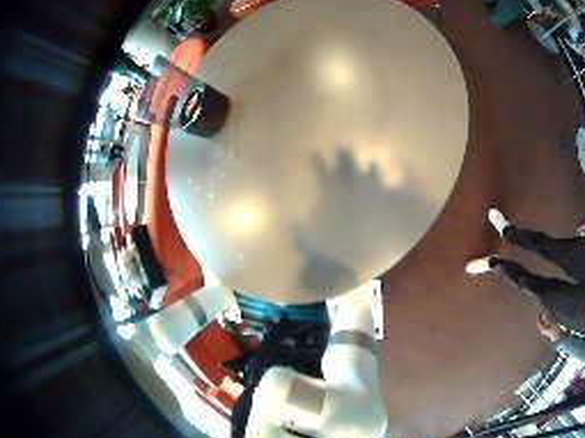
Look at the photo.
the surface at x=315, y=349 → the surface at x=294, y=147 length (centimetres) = 51.4
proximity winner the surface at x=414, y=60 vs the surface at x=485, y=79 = surface at x=414, y=60
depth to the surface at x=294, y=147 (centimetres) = 34.0
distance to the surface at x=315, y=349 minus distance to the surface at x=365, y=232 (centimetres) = 15.1
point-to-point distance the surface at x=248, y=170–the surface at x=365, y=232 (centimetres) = 27.8
